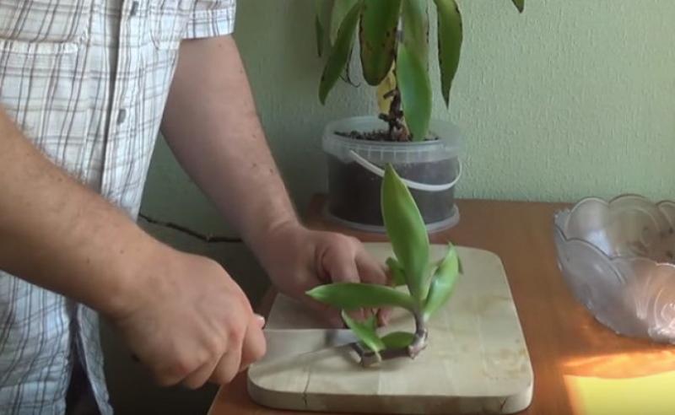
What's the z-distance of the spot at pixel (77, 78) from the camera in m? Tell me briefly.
Roughly 1.61 meters.
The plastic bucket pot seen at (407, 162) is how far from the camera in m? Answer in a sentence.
The camera is 1.93 meters from the plastic bucket pot seen at (407, 162).
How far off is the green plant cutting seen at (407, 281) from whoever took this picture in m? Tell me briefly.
Close to 1.61 meters.
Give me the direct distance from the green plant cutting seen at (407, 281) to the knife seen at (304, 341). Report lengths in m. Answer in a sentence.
It comes to 0.12 meters.
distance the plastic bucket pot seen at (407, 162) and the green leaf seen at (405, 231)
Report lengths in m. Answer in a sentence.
My estimate is 0.34 meters.
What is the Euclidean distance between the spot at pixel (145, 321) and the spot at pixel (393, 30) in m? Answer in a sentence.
The distance is about 0.56 meters.
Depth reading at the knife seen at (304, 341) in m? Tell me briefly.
Depth: 1.57 meters.
